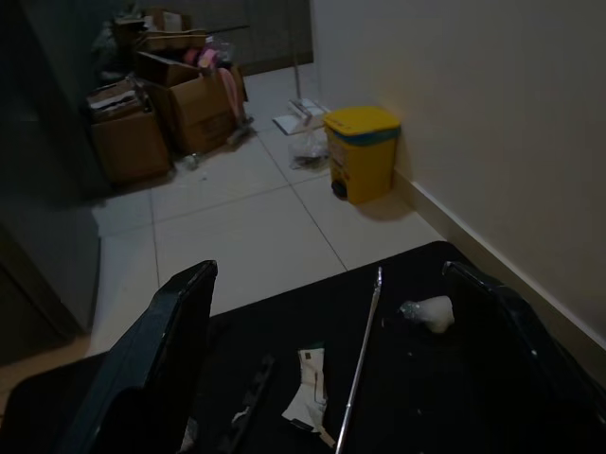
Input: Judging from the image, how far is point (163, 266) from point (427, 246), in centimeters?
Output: I'd say 80.8 cm.
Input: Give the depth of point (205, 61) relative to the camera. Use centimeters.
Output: Point (205, 61) sits about 152.9 cm away.
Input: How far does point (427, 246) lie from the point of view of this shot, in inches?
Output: It's about 44.3 in away.
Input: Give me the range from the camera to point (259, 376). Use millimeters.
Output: Around 830 mm.
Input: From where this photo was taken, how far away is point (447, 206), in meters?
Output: Looks like 1.114 m.
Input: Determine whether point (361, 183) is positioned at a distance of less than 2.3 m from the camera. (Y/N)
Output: Y.
